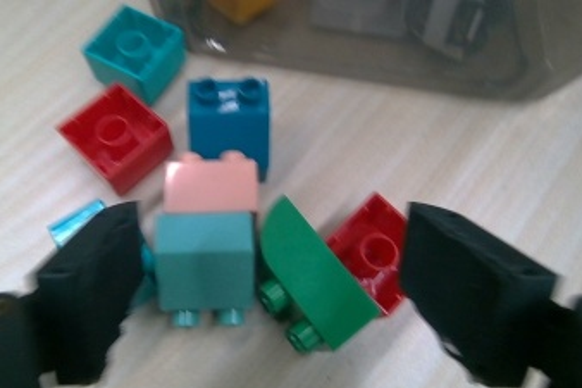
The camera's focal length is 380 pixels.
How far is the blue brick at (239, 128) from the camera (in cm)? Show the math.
True size ≈ 3.1 cm
Edge pixels: (188, 128), (269, 128)
Size in pixels = 269 - 188 = 81 px
Distance from the camera = focal length × true size / size in pixels = 380 × 3.1 / 81 = 14.5 cm
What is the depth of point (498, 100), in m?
0.178
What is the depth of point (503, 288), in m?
0.063
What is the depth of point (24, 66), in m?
0.185
